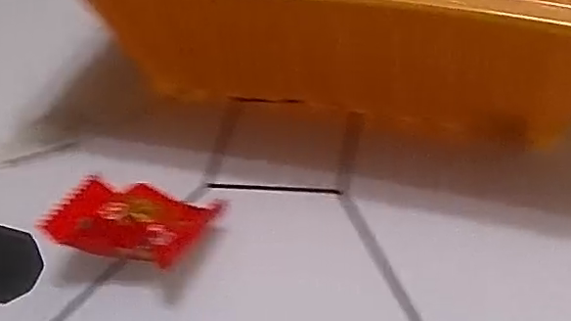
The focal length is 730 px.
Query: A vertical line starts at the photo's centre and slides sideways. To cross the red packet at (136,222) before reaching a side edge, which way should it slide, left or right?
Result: left
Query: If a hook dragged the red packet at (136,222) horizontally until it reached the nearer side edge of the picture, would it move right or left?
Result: left
